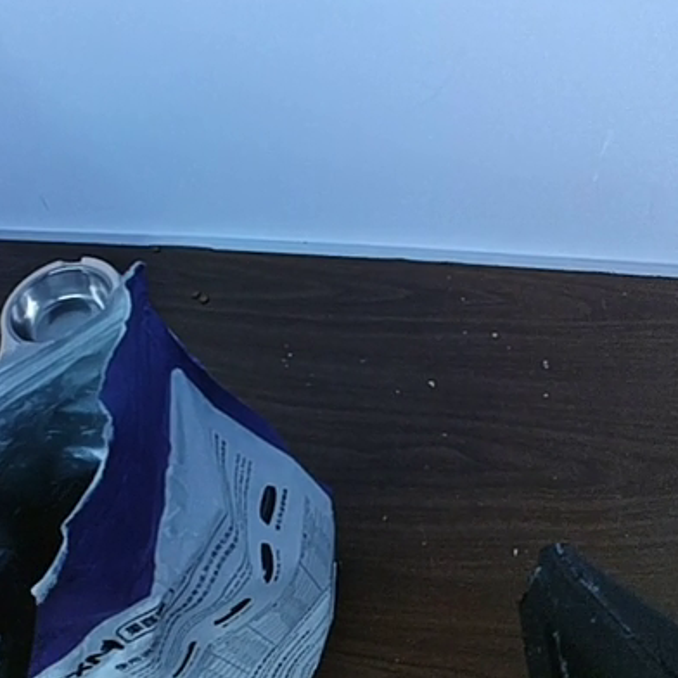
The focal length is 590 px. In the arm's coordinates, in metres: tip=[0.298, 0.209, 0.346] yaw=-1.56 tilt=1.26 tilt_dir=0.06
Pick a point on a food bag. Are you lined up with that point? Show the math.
Food bag: at (173, 531)
Going straight down, the gripper lands: below the picture
Offset right in the picture ≈ -0.044 m
Offset up in the picture ≈ 0.043 m
Picture right, in the arm's axes = (cos(yaw), sin(yaw)) = (cos(-1.56), sin(-1.56)) = (0.011, -1.000)
Picture up, in the arm's axes = (-sin(yaw), cos(yaw)) = (1.000, 0.011)
Move = offset right × picture right + offset up × picture up = -0.044 × (0.011, -1.000) + 0.043 × (1.000, 0.011) = (0.043, 0.044) m
Target = tip + move = (0.298, 0.209) + (0.043, 0.044) = (0.341, 0.253) m
Length of the move = √(0.043² + 0.044²) = 0.062 m
Lined up (within 0.02 m)? 0.062 ≥ 0.02, so no
